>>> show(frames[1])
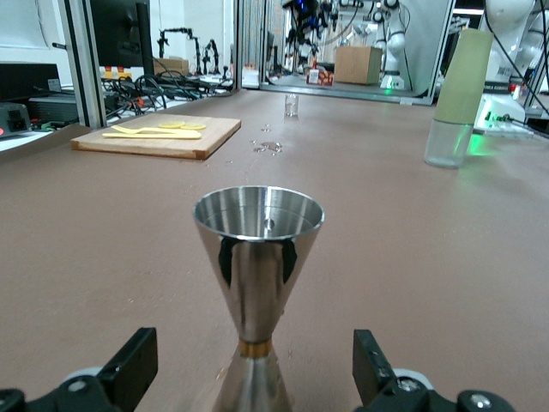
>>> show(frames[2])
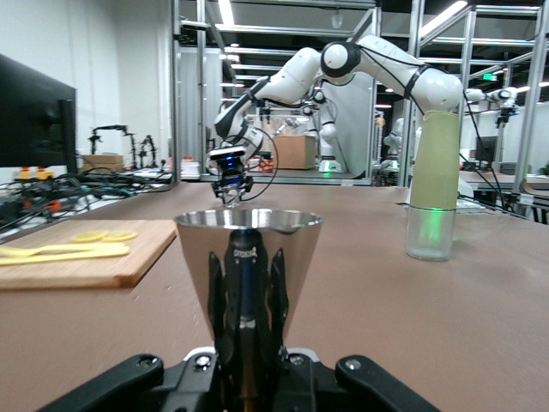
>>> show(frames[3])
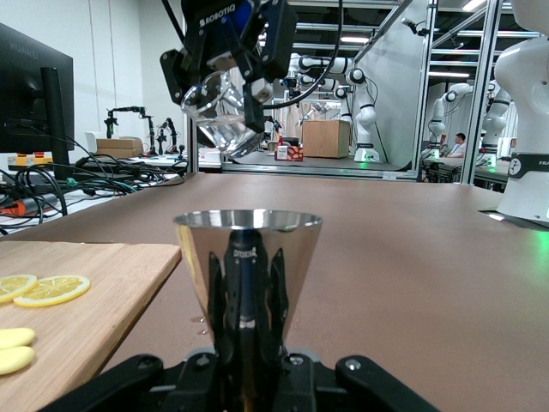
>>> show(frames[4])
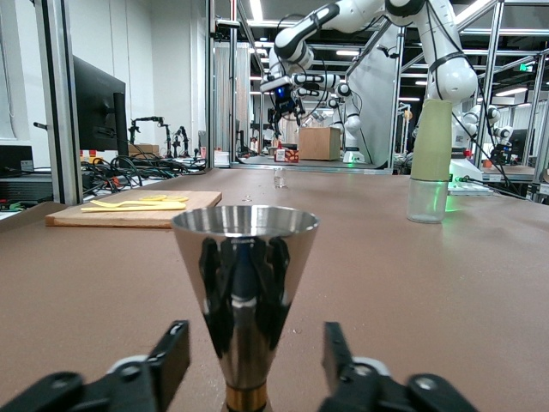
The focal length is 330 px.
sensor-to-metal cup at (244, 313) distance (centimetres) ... 11.0
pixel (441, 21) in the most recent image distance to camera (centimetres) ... 95.1
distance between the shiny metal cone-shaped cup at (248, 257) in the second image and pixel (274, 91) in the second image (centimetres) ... 102.8
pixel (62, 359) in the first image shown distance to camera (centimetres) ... 19.1
